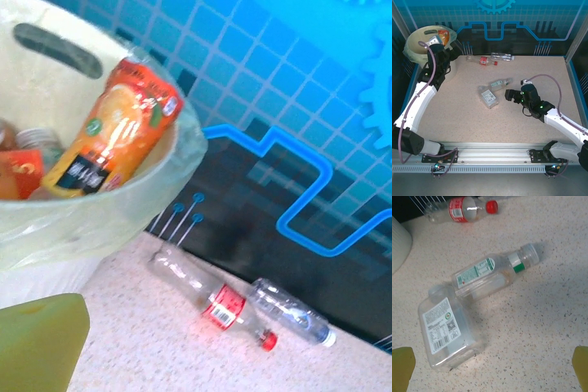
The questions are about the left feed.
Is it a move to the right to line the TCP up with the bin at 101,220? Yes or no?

no

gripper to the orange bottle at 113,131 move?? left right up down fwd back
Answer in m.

0.104 to the left; 0.005 up; 0.174 forward

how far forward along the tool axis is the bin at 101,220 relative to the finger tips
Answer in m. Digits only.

0.111

